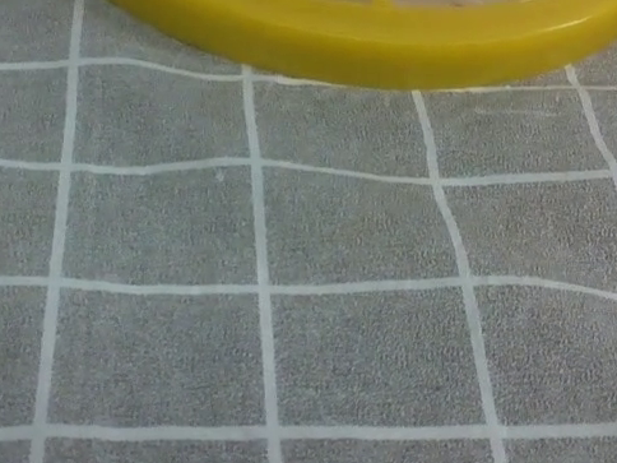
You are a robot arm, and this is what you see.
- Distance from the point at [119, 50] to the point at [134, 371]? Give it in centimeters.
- 11.1 centimetres
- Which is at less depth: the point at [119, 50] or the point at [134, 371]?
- the point at [134, 371]
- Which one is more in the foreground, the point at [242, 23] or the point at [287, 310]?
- the point at [287, 310]
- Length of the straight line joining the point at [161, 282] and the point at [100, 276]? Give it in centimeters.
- 1.4 centimetres
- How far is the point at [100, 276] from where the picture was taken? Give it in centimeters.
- 26.6 centimetres
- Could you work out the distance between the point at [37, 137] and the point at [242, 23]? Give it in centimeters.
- 6.5 centimetres
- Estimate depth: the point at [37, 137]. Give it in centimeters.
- 29.5 centimetres
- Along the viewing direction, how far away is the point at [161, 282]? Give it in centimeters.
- 26.7 centimetres
